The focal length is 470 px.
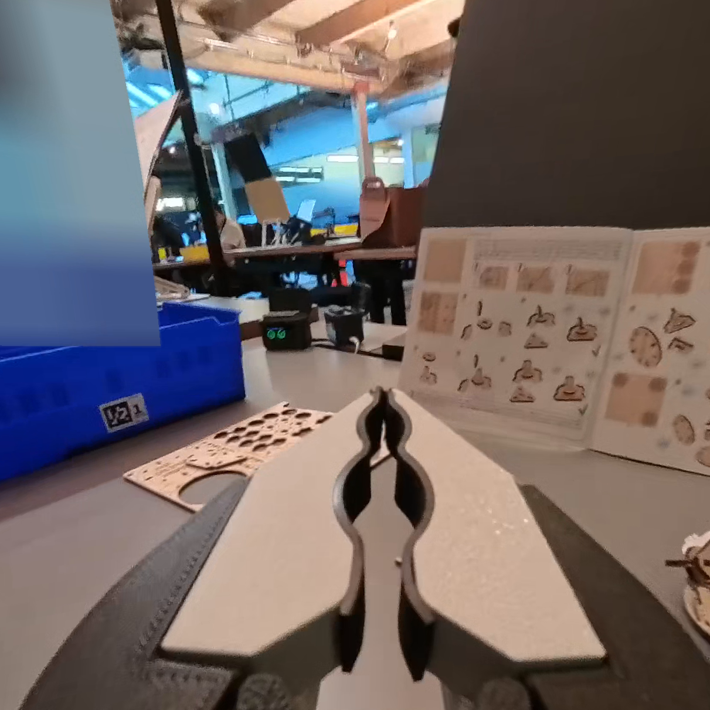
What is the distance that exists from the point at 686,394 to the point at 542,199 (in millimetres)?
215

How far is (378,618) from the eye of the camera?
0.713ft

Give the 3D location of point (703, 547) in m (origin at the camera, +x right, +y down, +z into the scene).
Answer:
(0.164, 0.091, 0.196)

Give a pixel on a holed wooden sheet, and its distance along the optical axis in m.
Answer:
[220,451], 0.430 m

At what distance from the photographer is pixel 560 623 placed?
0.06 m

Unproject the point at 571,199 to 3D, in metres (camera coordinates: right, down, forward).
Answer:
(0.191, -0.128, 0.424)

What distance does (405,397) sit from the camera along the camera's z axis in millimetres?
124

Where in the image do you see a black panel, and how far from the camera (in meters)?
(676,54), 0.388 meters

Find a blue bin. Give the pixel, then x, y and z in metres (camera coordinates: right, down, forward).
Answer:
(67, 408), at (-0.258, 0.056, 0.449)

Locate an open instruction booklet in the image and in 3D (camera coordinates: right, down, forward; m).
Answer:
(676,360), at (0.235, 0.007, 0.328)

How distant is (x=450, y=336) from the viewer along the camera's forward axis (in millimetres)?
435

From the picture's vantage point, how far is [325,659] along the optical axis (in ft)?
0.21

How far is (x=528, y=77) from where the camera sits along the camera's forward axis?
0.47m

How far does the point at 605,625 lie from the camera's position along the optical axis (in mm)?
59

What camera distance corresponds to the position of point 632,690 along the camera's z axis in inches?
2.00
